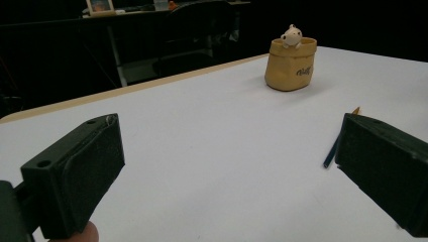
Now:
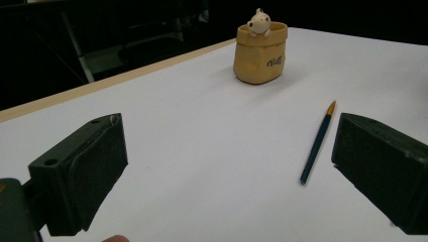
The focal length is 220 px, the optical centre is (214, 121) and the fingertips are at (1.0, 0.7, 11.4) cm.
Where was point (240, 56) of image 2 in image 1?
[272, 65]
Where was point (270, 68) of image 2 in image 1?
[298, 77]
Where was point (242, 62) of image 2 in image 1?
[274, 70]
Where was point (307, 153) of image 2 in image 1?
[327, 153]
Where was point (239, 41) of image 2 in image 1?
[272, 52]
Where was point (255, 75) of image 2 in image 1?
[285, 82]
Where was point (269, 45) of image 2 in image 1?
[299, 57]
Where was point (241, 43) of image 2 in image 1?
[274, 54]
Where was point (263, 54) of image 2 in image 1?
[294, 64]
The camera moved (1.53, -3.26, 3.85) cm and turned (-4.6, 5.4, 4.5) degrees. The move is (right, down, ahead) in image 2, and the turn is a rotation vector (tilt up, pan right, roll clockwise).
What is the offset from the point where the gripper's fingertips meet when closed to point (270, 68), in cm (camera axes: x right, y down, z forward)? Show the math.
Same point in image 1: (298, 77)
Lens distortion: small, but the shift is too small to rely on once the turn is undone
Estimated depth ≈ 33.4 cm
Right of the camera = (x − centre x) × depth / focal length = (270 − 214) × 33.4 / 220 = 8.5 cm
Down from the camera = (y − centre y) × depth / focal length = (68 − 121) × 33.4 / 220 = -8.0 cm
Offset = (right, down, depth) − fingertips = (8.5, -8.0, 33.4) − (1.0, 0.7, 11.4) = (7.5, -8.7, 22.0) cm
Between the fingers? no
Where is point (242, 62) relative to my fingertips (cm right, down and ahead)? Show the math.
Same point in image 1: (274, 70)
Lens distortion: small, but the shift is too small to rely on once the turn is undone
Estimated depth ≈ 34.0 cm
Right of the camera = (x − centre x) × depth / focal length = (242 − 214) × 34.0 / 220 = 4.3 cm
Down from the camera = (y − centre y) × depth / focal length = (62 − 121) × 34.0 / 220 = -9.1 cm
Offset = (right, down, depth) − fingertips = (4.3, -9.1, 34.0) − (1.0, 0.7, 11.4) = (3.3, -9.8, 22.6) cm
Between the fingers? no
